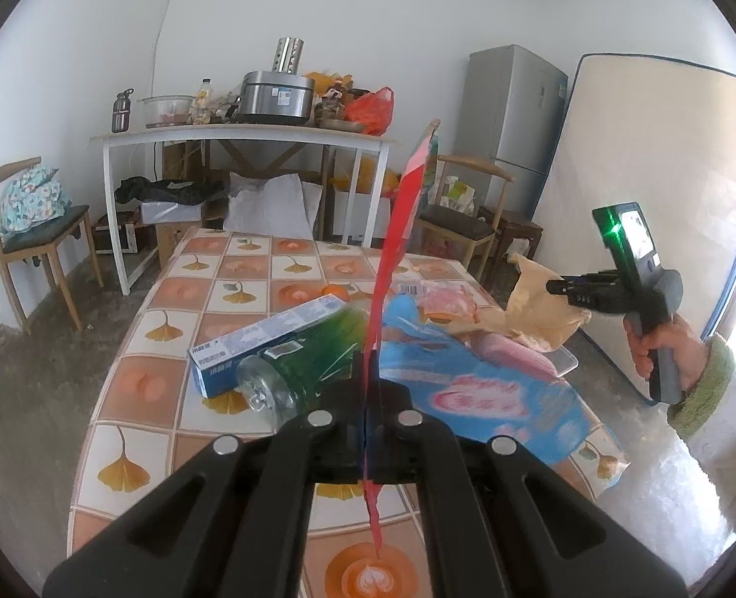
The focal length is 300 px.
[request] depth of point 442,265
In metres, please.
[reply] around 0.666m
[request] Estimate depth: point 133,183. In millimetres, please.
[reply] around 928mm
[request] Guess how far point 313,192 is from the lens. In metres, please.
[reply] around 1.558m
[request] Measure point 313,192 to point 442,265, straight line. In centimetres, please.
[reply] around 112.5cm
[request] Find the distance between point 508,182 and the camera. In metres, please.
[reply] around 1.317m
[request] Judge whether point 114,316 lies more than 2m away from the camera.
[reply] no
